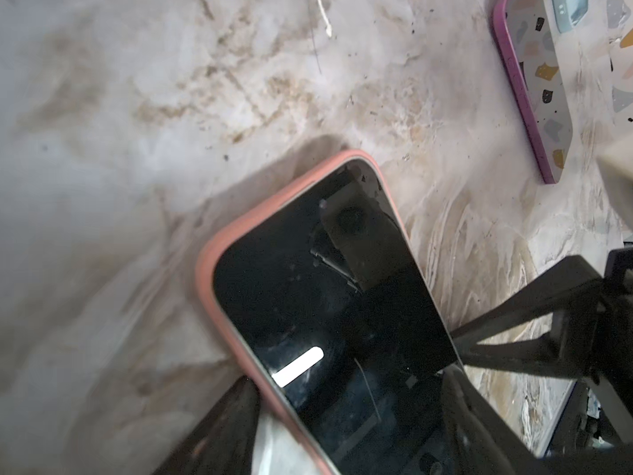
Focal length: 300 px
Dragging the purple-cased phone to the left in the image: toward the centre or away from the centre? toward the centre
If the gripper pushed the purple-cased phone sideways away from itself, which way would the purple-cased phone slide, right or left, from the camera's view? right
